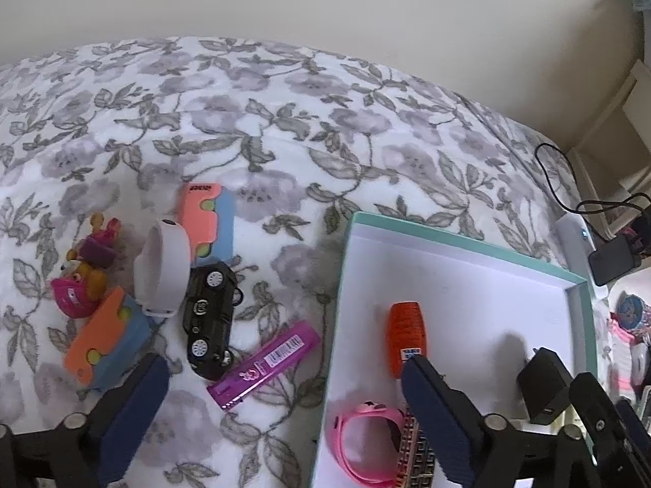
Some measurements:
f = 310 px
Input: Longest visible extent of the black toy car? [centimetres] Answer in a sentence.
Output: The physical length of the black toy car comes to roughly 7.1 centimetres.
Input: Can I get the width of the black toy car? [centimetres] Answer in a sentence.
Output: The true width of the black toy car is 3.0 centimetres.
